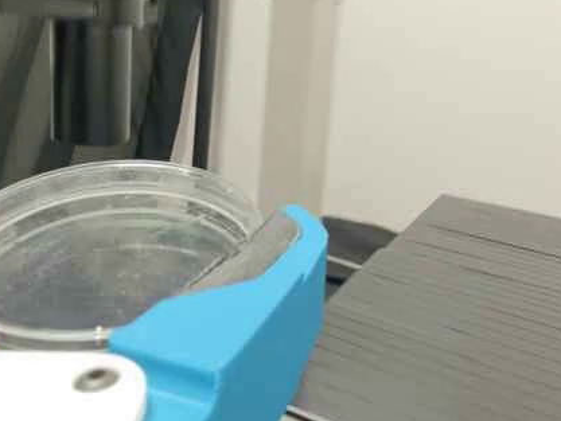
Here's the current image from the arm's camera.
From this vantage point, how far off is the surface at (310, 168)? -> The surface at (310, 168) sits about 0.301 metres away.
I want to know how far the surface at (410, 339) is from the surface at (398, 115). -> About 0.746 metres.
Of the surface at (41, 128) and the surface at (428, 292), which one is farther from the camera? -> the surface at (41, 128)
